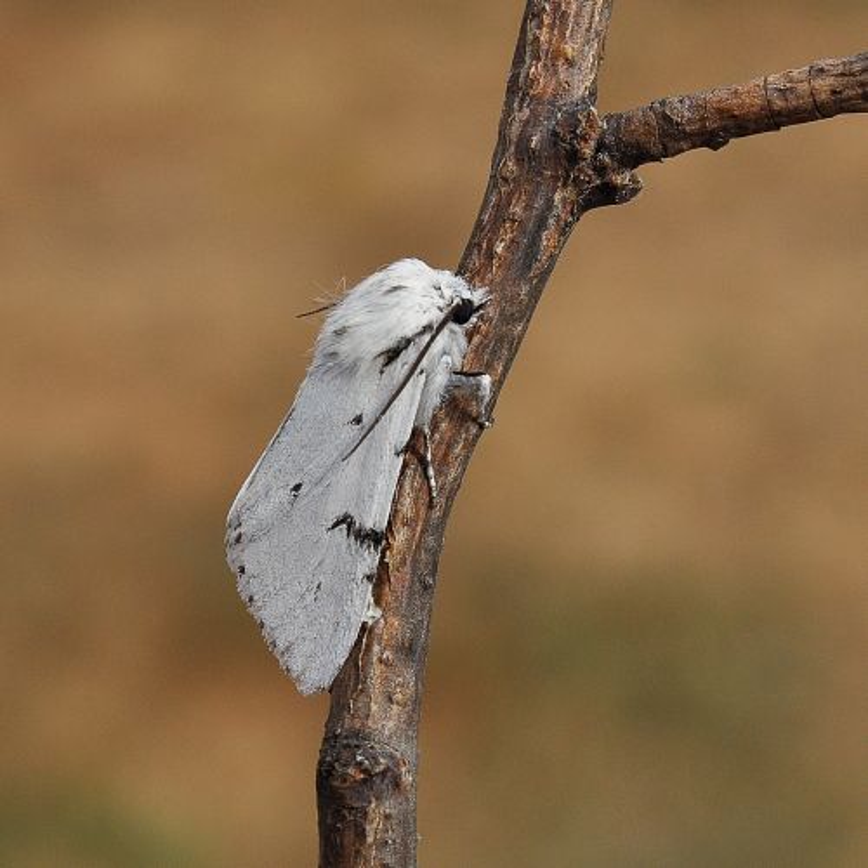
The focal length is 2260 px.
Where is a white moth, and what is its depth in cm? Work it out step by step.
Location: (348, 464)
Edges: (275, 651), (427, 266)
Size in pixels = √((427 - 275)² + (651 - 266)²) = 414 px
Physical size ≈ 2.0 cm
Depth = focal length × physical size / size in pixels = 2260 × 2.0 / 414 = 10.9 cm
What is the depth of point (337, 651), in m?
0.100
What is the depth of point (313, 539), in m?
0.109
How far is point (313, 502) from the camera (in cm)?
11.0
